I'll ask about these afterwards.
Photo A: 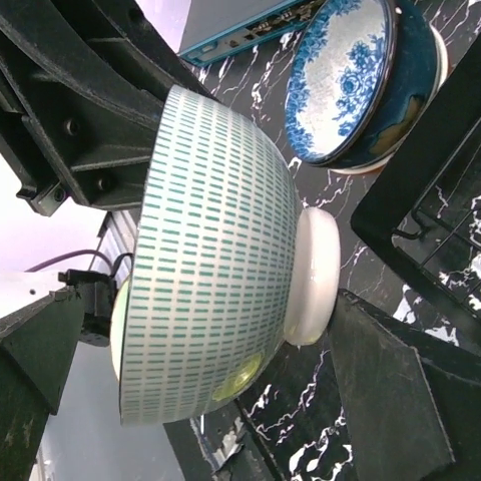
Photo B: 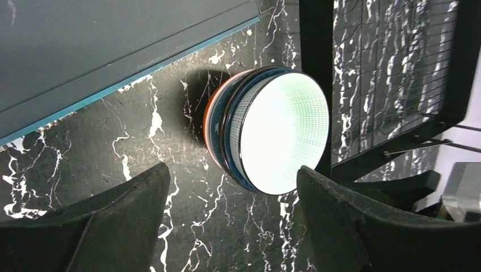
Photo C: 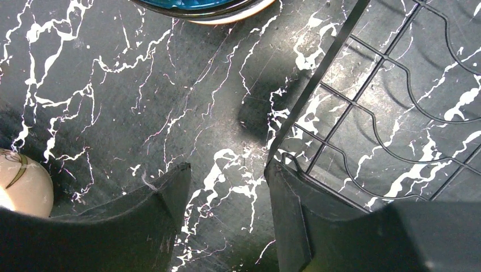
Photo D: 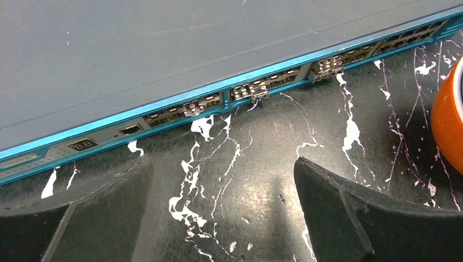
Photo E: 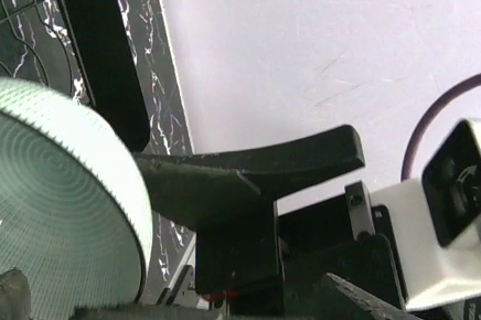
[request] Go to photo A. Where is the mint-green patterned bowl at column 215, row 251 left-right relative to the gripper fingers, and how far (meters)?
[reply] right: 0.005 m
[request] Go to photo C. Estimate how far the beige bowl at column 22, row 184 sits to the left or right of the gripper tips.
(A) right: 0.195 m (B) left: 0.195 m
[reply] B
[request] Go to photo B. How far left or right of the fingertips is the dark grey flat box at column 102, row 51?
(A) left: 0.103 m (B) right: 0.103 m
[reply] A
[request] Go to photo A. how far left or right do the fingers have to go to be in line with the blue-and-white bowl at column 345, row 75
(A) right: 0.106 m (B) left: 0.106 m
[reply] A
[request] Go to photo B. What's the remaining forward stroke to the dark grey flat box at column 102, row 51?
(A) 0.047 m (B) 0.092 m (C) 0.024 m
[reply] B
